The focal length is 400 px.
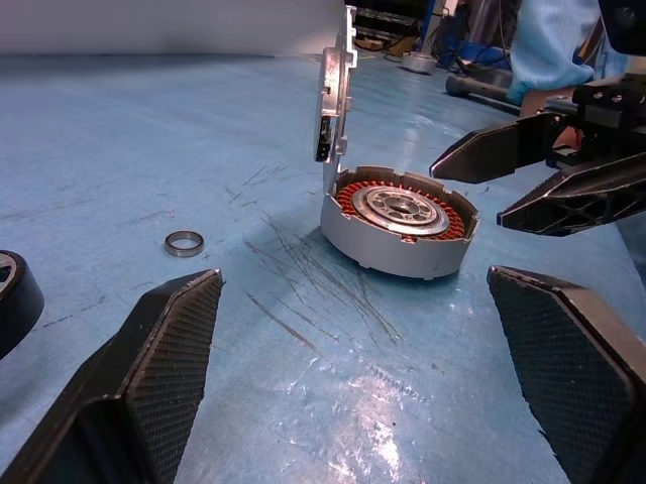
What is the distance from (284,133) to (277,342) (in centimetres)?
28.9

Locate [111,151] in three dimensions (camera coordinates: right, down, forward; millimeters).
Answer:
(-163, -72, 303)

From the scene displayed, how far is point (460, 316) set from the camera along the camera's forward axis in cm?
20.6

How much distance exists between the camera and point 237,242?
229 millimetres

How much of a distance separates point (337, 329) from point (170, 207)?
137 millimetres

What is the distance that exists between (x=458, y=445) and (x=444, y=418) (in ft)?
0.035

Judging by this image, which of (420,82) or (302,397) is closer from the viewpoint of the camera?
(302,397)

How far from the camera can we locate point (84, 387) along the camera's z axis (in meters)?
0.059

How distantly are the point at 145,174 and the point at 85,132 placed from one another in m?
0.094

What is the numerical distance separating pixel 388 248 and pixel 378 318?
0.036m

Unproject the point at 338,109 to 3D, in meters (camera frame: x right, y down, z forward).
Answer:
(0.007, -0.061, 0.177)

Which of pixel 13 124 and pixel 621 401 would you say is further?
pixel 13 124

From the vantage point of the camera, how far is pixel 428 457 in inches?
5.38

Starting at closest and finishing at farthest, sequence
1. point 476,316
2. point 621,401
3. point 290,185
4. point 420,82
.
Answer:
1. point 621,401
2. point 476,316
3. point 290,185
4. point 420,82

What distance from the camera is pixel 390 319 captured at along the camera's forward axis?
19.5 cm

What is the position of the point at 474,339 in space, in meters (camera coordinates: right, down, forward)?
(0.073, 0.046, 0.192)

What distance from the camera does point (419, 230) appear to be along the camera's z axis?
0.720ft

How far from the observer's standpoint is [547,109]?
8.32 inches

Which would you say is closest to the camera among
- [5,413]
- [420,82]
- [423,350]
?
[5,413]

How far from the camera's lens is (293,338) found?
0.174m

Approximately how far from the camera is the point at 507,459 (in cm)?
14.1

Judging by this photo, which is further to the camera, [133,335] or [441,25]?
[441,25]

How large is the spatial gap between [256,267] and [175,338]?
0.448 ft
